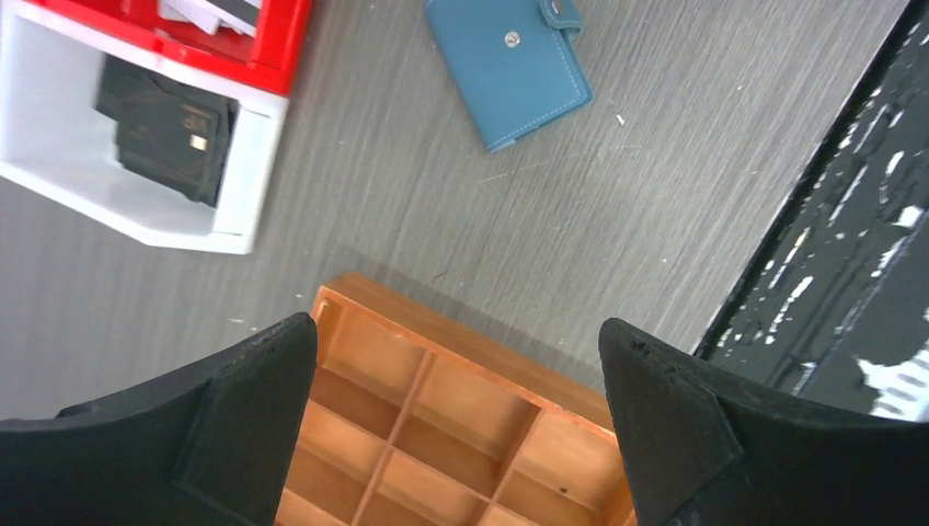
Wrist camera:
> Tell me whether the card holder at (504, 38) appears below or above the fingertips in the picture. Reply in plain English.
In the picture, the card holder at (504, 38) is above the fingertips.
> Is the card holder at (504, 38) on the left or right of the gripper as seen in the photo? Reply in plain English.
To bring the tool in line with the card holder at (504, 38), nudge it right.
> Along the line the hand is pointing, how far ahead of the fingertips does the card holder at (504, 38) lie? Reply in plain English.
Ignoring sideways offset, the card holder at (504, 38) is ahead of the fingertips along the tool axis by 8.0 in.
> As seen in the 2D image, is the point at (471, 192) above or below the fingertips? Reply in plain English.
The point at (471, 192) appears above the fingertips in the 2D image.
